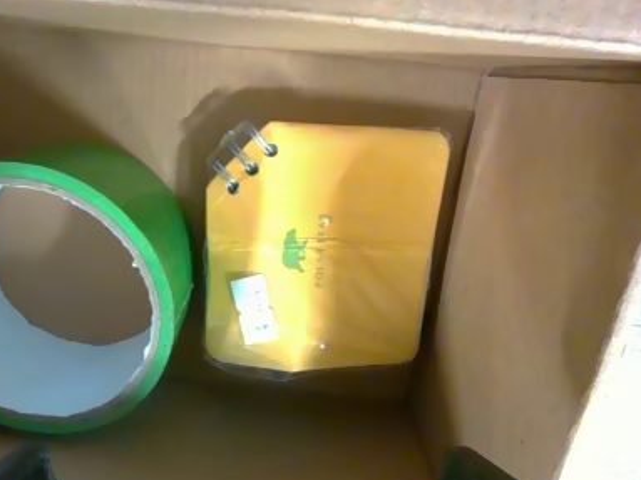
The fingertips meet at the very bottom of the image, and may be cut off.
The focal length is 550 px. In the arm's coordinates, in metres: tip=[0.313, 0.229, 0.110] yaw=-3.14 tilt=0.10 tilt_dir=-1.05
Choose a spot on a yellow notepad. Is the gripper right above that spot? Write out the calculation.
Yellow notepad: pixel (322, 231)
Where the gripper would land: (262, 284)
Error right in the picture ≈ 0.020 m
Error up in the picture ≈ 0.017 m
Picture right, in the arm's axes = (cos(yaw), sin(yaw)) = (cos(-3.14), sin(-3.14)) = (-1.000, -0.002)
Picture up, in the arm's axes = (-sin(yaw), cos(yaw)) = (0.002, -1.000)
Move = error right * picture right + error up * picture up = 0.020 * (-1.000, -0.002) + 0.017 * (0.002, -1.000) = (-0.020, -0.017) m
Goal = tip + move = (0.313, 0.229) + (-0.020, -0.017) = (0.293, 0.212) m
Distance to move = sqrt((-0.020)^2 + (-0.017)^2) = 0.026 m
Lined up (within 0.02 m)? 0.026 >= 0.02, so no
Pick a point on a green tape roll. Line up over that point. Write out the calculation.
Green tape roll: pixel (42, 382)
Where the gripper would land: (262, 284)
Error right in the picture ≈ -0.078 m
Error up in the picture ≈ -0.040 m
Picture right, in the arm's axes = (cos(yaw), sin(yaw)) = (cos(-3.14), sin(-3.14)) = (-1.000, -0.002)
Picture up, in the arm's axes = (-sin(yaw), cos(yaw)) = (0.002, -1.000)
Move = error right * picture right + error up * picture up = -0.078 * (-1.000, -0.002) + (-0.040) * (0.002, -1.000) = (0.078, 0.040) m
Goal = tip + move = (0.313, 0.229) + (0.078, 0.040) = (0.391, 0.269) m
Distance to move = sqrt(0.078^2 + 0.040^2) = 0.088 m
Lined up before moving (within 0.02 m)? 0.088 >= 0.02, so no
